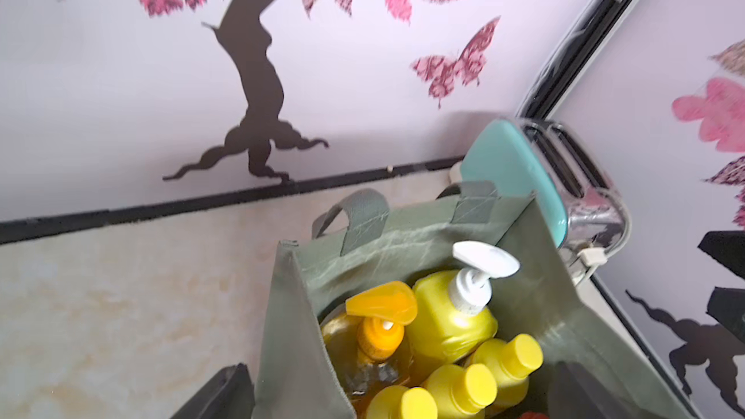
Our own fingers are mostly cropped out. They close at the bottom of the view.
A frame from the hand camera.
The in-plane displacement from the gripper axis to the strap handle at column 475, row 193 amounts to 7.0cm to the right and 8.3cm down.
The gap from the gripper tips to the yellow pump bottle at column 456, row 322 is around 27.0cm.
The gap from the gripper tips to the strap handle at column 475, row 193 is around 25.9cm.
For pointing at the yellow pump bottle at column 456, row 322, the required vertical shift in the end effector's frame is down.
